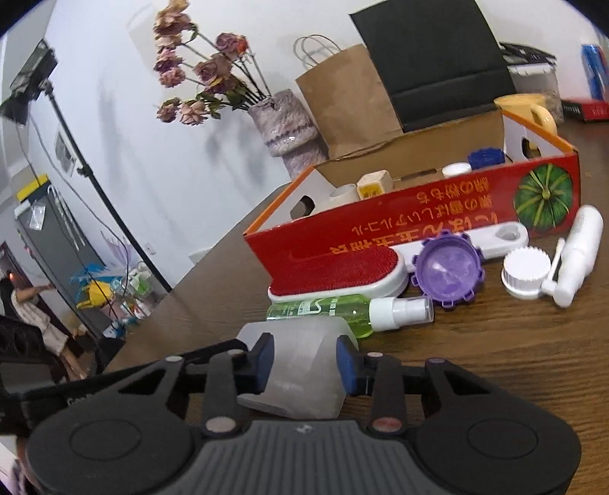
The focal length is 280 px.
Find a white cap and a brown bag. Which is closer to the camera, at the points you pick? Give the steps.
White cap: pixel (390, 313), depth ≈ 17.9 cm
Brown bag: pixel (343, 90), depth ≈ 53.6 cm
Compare the depths: 17.9 < 53.6
Answer: white cap
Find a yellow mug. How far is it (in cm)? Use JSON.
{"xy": [523, 109], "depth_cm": 26.6}
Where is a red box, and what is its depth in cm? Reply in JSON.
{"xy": [480, 198], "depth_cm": 18.2}
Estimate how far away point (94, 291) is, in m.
1.93
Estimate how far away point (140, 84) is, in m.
0.79
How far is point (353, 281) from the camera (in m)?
0.22
